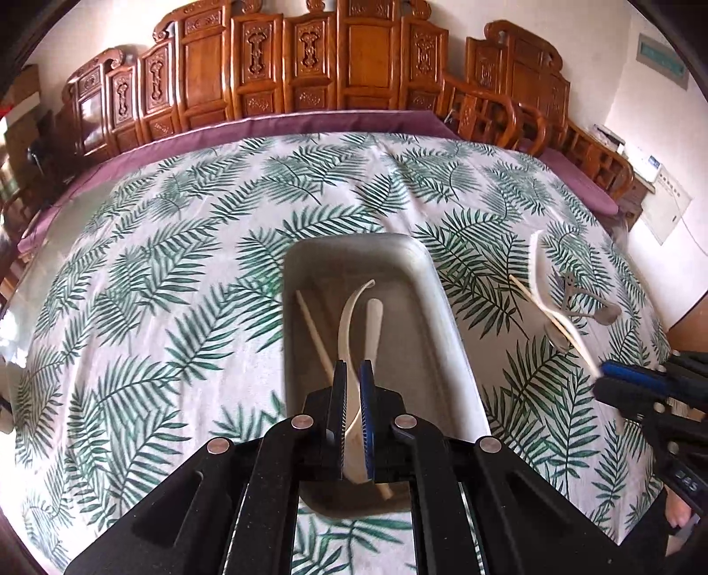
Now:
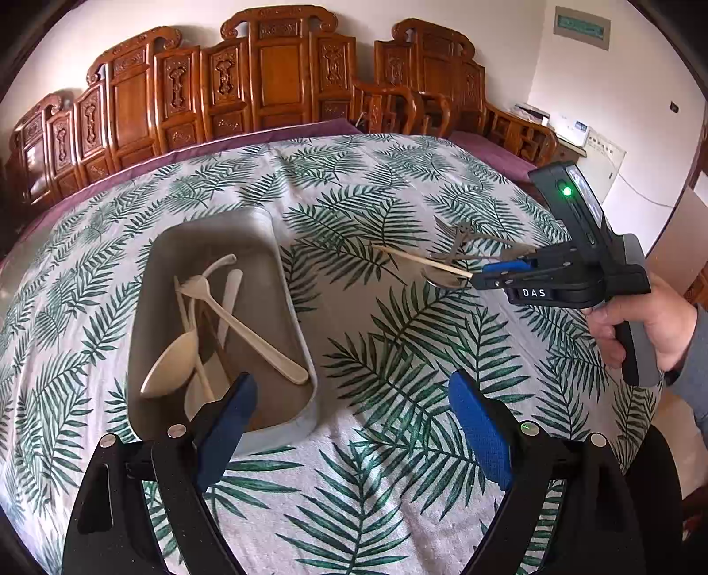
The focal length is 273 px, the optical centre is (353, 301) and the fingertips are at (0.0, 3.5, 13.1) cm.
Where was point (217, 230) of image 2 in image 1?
[361, 251]
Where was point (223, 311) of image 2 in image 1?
[368, 351]
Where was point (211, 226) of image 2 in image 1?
[355, 246]
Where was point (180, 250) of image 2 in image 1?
[311, 265]
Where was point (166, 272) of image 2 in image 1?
[295, 291]
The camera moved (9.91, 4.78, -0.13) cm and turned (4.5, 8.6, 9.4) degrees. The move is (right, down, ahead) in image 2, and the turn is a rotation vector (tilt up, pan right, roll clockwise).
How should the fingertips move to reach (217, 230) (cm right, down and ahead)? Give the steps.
In image 1: (361, 251)
Lens distortion: too large to triangulate
Depth ≈ 24.1 cm
Right of the camera ≈ -13.6 cm
Down from the camera ≈ -7.0 cm
Offset = (right, down, depth) - fingertips = (-13.6, -7.0, 24.1) - (0.0, 3.5, 13.1) = (-13.6, -10.5, 11.0) cm
Between the fingers? no
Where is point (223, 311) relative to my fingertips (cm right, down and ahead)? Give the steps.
In image 1: (368, 351)
Lens distortion: too large to triangulate
Depth ≈ 19.6 cm
Right of the camera ≈ -10.2 cm
Down from the camera ≈ 0.8 cm
Offset = (right, down, depth) - fingertips = (-10.2, 0.8, 19.6) - (0.0, 3.5, 13.1) = (-10.2, -2.7, 6.5) cm
Between the fingers? no
